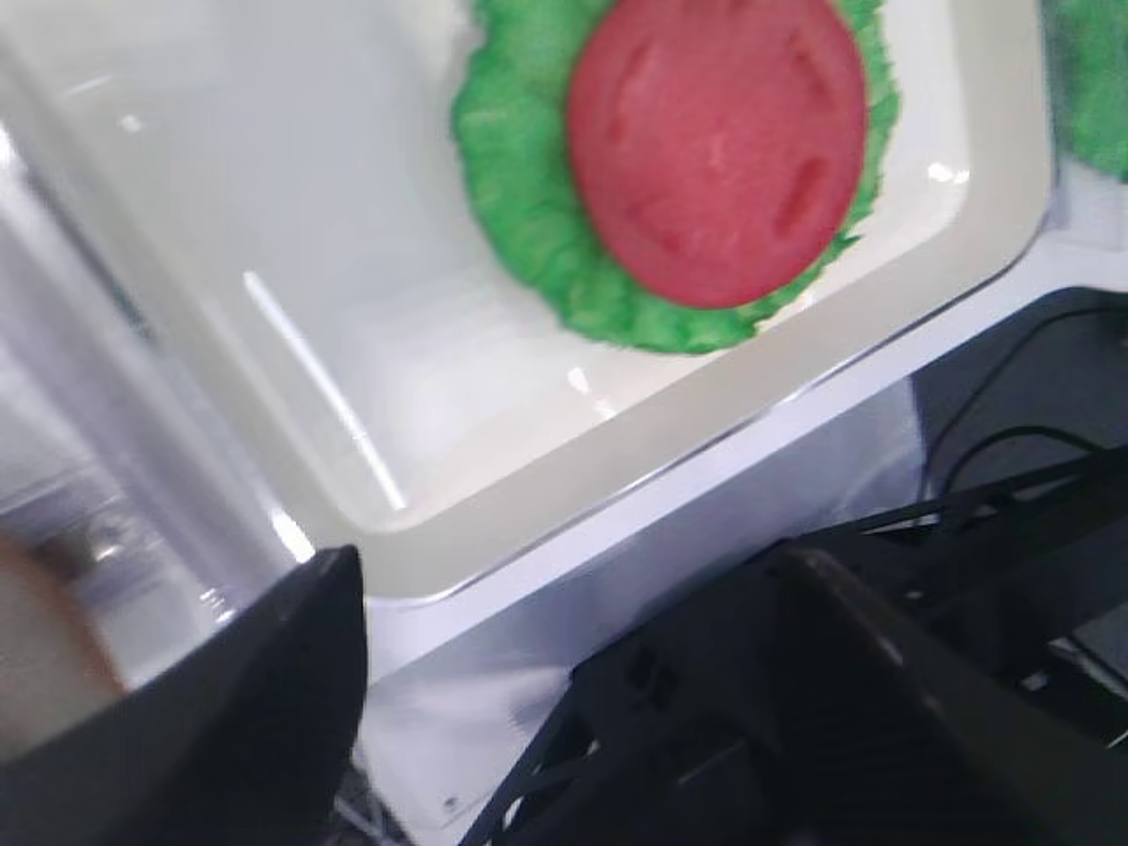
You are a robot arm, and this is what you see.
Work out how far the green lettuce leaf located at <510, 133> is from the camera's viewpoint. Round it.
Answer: ~20 cm
